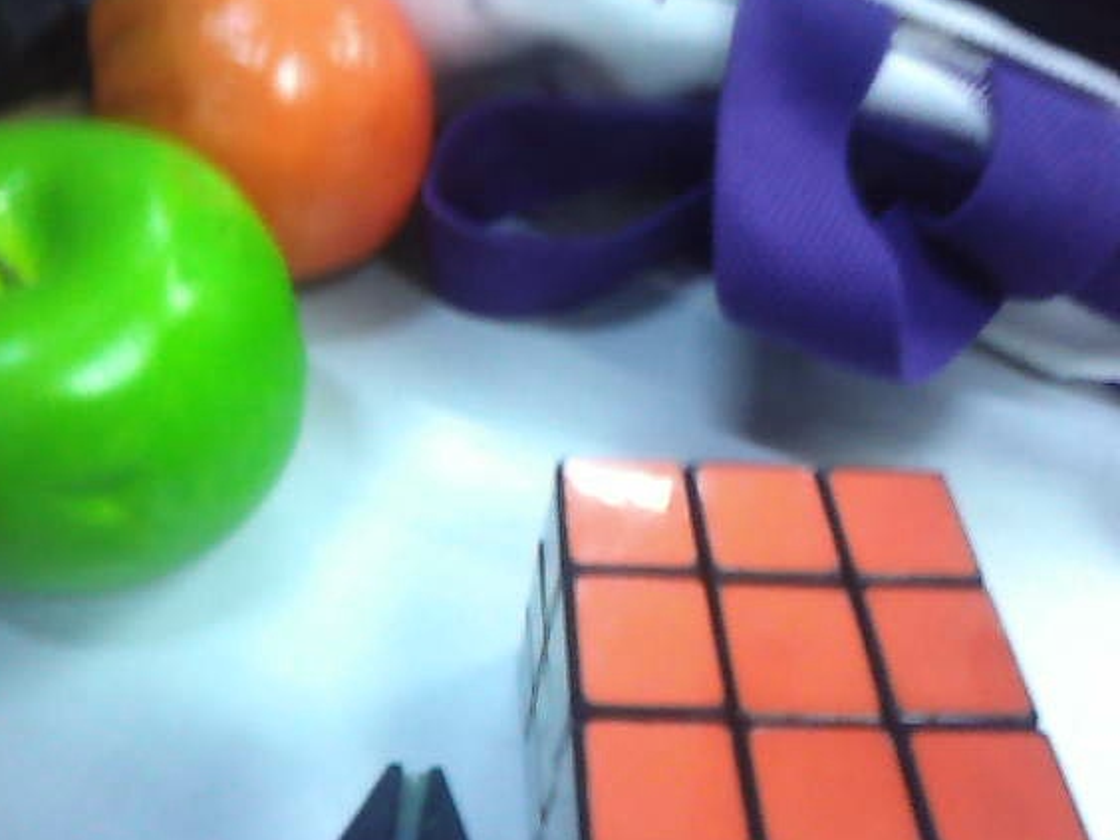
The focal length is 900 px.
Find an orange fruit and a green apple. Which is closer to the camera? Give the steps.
Orange fruit: pixel (269, 102), depth ≈ 18.7 cm
Green apple: pixel (58, 348), depth ≈ 13.7 cm
Depths: 13.7 < 18.7
Closer to the camera: green apple
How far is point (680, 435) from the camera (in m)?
0.21
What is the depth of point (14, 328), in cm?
13.6
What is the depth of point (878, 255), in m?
0.17
